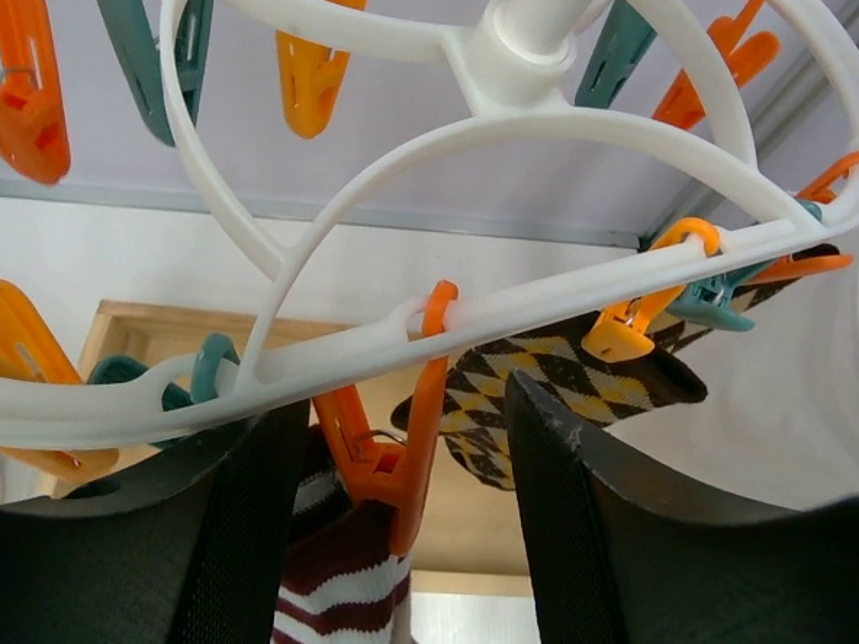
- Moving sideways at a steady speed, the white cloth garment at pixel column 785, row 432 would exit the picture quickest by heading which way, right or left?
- Right.
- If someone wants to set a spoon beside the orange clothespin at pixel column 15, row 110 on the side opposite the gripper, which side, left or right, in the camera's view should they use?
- Left.
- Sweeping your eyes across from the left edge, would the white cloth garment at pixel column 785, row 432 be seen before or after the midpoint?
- After.
